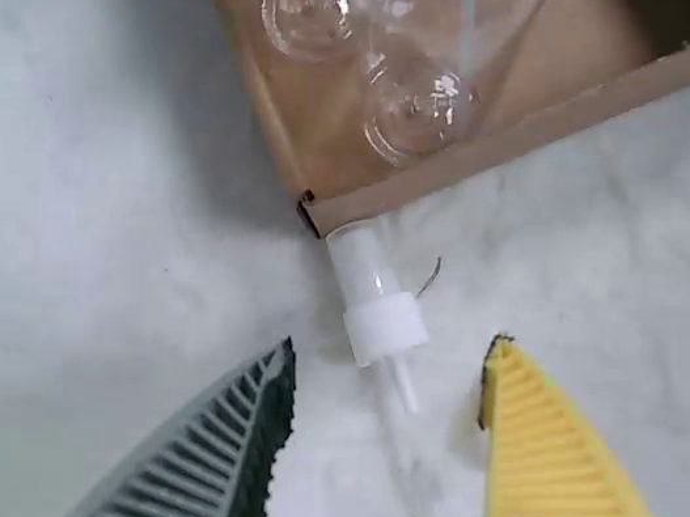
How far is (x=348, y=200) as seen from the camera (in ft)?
0.52

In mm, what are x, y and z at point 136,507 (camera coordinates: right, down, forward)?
(-30, 35, 84)

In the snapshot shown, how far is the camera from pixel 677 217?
0.621 feet

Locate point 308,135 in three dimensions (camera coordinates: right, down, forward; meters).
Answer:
(-0.012, -0.041, 0.199)

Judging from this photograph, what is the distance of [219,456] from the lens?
0.10 m

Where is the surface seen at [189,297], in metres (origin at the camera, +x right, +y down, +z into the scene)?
(-0.051, 0.013, 0.193)

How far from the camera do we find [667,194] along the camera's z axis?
0.19m

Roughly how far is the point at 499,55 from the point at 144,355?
15.5cm

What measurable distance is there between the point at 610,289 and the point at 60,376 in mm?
178

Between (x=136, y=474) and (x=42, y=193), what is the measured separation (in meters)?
0.14

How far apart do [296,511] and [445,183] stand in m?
0.11

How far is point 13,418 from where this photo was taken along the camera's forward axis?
18.9 cm

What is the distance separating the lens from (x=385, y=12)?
204 mm

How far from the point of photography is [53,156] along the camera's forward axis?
0.20m

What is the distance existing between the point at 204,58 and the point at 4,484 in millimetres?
155

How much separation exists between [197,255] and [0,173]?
76 mm

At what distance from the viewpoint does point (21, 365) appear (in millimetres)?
192

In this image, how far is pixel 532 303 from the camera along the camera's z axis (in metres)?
0.19
